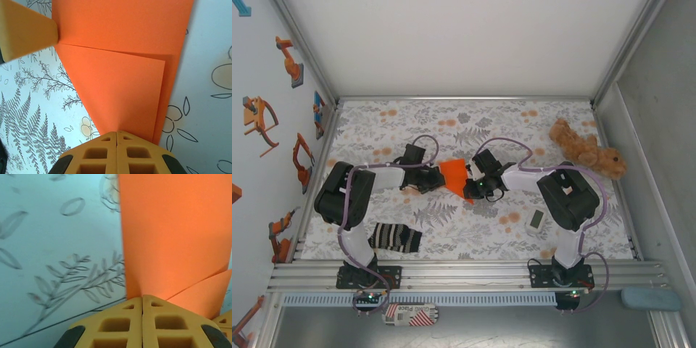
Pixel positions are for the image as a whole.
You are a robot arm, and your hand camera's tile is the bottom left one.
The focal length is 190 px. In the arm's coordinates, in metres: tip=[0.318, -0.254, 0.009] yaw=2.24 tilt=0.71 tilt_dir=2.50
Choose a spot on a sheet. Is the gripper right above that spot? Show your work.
Sheet: pixel (178, 208)
Where the gripper would land: (139, 303)
Offset right in the picture ≈ 0.027 m
Offset up in the picture ≈ 0.047 m
Picture right, in the arm's axes = (cos(yaw), sin(yaw)) = (cos(2.24), sin(2.24)) = (-0.620, 0.784)
Picture up, in the arm's axes = (-sin(yaw), cos(yaw)) = (-0.784, -0.620)
Move = offset right * picture right + offset up * picture up = 0.027 * (-0.620, 0.784) + 0.047 * (-0.784, -0.620) = (-0.054, -0.008) m
New position = tip + move = (0.318, -0.254) + (-0.054, -0.008) = (0.264, -0.262) m
Distance to move = sqrt((-0.054)^2 + (-0.008)^2) = 0.055 m
Lined up (within 0.02 m)? 0.055 >= 0.02, so no
